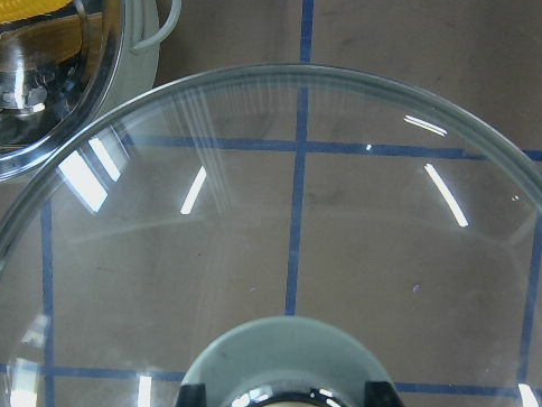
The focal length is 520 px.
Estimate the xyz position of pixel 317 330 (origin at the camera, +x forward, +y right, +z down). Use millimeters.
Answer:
(155, 14, 38)

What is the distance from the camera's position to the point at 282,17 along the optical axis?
0.472 meters

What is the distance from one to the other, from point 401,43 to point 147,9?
0.231m

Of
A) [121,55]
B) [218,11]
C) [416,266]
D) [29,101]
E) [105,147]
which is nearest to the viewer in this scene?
[105,147]

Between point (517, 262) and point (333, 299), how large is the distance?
0.548 feet

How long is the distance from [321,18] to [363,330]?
11.71 inches

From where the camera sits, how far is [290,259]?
49.8 cm

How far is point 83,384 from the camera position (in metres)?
0.453

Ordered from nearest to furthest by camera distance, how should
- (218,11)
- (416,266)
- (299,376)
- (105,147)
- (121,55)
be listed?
(299,376), (105,147), (121,55), (218,11), (416,266)

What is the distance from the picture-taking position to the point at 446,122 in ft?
0.642

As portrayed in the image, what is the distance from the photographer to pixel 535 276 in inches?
17.72

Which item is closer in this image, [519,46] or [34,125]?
[34,125]

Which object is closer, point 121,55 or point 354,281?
point 121,55

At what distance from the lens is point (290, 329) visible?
0.155m

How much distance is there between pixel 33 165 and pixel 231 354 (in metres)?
0.264

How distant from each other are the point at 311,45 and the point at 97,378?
0.356 metres

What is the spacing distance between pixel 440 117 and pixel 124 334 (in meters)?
0.327

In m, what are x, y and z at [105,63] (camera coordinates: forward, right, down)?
(0.352, -0.113, -0.096)

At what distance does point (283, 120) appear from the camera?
48.0cm

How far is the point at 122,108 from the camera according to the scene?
0.646 feet

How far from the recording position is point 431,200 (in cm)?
46.2

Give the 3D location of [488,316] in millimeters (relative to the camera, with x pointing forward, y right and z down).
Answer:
(492, 205, 107)
